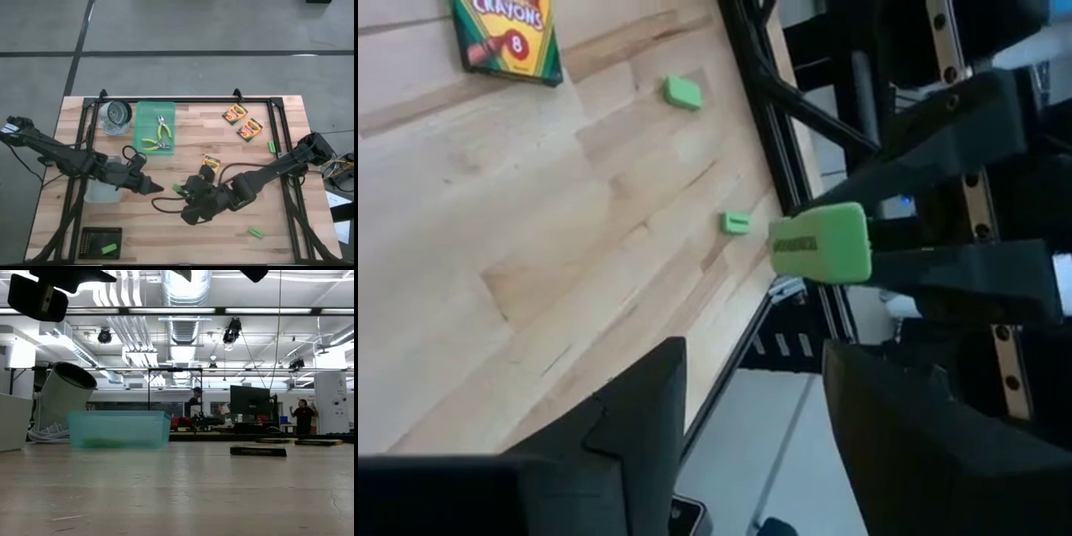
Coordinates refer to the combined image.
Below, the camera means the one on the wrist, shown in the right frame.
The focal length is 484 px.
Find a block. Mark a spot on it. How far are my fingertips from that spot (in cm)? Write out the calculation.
Where the fingertips would meet: pixel (756, 356), depth ≈ 11.0 cm
Block: pixel (824, 245), depth ≈ 13.2 cm
Forward = object depth - fingertip depth = 13.2 - 11.0 = 2.2 cm
Right of the fingertips ≈ 2.1 cm
Down from the fingertips ≈ -2.7 cm
Distance = √(forward² + right² + down²) = √(2.2² + 2.1² + (-2.7)²) = 4.1 cm
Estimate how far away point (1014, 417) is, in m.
0.187
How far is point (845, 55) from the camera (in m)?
0.853
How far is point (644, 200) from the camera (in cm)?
41.5
